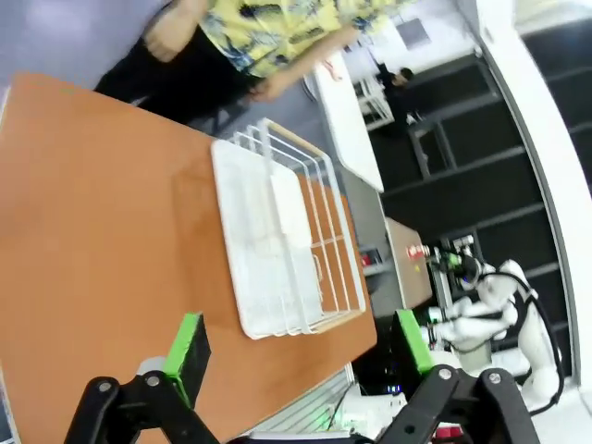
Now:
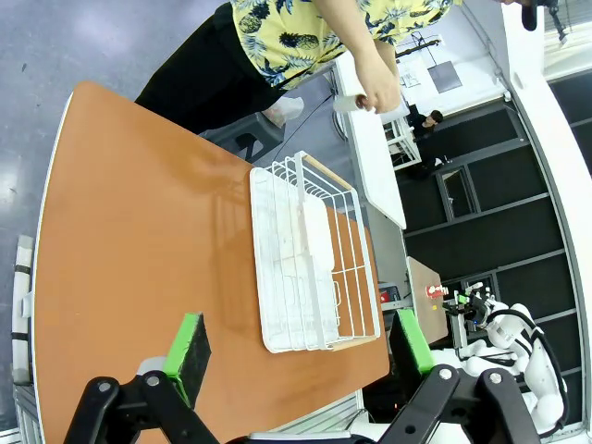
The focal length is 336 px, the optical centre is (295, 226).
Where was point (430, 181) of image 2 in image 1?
[404, 140]
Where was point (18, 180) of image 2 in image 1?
out of view
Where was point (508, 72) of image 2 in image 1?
[478, 27]
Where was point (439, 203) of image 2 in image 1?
[414, 162]
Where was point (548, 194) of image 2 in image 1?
[523, 148]
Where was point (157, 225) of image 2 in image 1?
[114, 218]
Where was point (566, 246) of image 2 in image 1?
[545, 201]
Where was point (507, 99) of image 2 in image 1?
[478, 54]
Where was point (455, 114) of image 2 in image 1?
[426, 71]
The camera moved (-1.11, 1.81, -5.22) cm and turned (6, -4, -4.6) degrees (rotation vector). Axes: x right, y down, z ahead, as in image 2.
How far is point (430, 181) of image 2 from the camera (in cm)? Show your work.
Same point in image 1: (404, 140)
Lens distortion: too large to triangulate
Depth by eye ≈ 409.3 cm
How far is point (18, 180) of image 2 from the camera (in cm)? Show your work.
Same point in image 1: out of view, so can't triangulate
Depth by eye ≈ 93.1 cm
